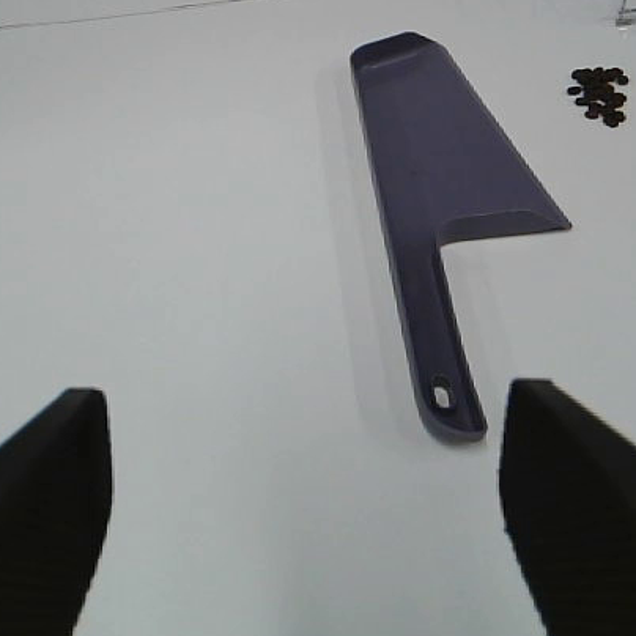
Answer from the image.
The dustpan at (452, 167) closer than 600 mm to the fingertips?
Yes

